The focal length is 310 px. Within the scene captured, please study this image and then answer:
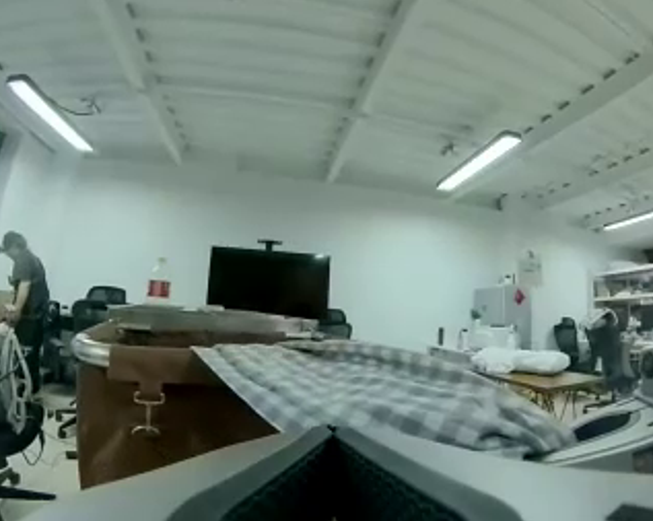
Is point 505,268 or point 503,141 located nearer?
point 503,141

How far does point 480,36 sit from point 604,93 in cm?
121.9

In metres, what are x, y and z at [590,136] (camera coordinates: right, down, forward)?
(2.755, -1.329, 2.549)

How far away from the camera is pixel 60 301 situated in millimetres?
2961

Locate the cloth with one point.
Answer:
(359, 373)

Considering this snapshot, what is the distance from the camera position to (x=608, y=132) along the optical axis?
2400 millimetres

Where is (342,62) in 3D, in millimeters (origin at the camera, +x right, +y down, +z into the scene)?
(118, -1524, 2169)

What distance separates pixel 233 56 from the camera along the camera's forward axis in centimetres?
212.7

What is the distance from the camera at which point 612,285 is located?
4.309 metres

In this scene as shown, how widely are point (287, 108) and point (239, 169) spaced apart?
1.185 meters

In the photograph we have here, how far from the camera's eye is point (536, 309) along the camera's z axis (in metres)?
4.083

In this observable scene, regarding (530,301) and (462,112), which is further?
(530,301)

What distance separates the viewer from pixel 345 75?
2308mm

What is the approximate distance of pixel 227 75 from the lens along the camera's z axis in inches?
91.72

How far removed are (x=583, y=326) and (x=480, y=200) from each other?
7.342ft

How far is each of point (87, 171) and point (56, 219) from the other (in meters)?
0.694

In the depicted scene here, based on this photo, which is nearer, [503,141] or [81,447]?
[81,447]

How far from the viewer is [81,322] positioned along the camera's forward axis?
178.9cm
